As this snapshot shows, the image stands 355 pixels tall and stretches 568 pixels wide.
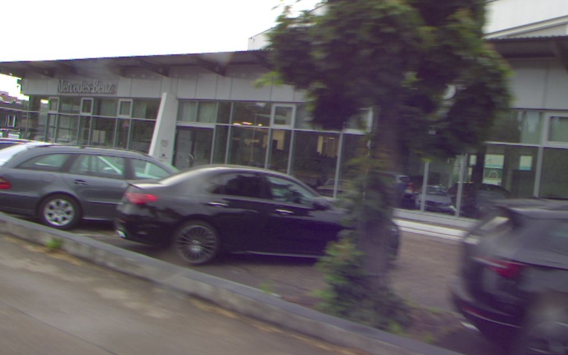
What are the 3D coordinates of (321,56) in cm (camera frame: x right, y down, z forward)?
(39, -117, 559)

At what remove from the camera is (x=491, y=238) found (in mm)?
5040

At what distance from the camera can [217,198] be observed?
8456 millimetres

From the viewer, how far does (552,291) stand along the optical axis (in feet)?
14.8

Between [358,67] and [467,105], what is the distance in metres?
1.43

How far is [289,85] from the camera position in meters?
6.66

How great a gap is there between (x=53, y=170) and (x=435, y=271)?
7.71 metres

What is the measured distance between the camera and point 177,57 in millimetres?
23156

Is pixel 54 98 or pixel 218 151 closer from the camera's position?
pixel 218 151

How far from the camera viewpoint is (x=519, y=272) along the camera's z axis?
4695 mm

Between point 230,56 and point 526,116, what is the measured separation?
11030mm

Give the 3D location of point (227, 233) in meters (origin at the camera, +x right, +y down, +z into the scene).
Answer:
(-0.81, 0.80, 8.46)

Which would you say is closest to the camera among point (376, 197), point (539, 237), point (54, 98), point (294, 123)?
point (539, 237)

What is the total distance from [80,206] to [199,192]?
3144 millimetres

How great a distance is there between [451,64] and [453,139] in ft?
3.27

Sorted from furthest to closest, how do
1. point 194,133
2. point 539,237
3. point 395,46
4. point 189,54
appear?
1. point 194,133
2. point 189,54
3. point 395,46
4. point 539,237

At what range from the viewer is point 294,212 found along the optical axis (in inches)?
346

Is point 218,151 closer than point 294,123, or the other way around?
point 294,123

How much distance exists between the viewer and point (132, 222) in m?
8.14

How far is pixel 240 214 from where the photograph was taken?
850 cm

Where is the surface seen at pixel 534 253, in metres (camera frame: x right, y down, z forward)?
(2.22, 0.65, 4.67)

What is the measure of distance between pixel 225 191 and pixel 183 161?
18063mm

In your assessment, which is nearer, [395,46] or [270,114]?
[395,46]
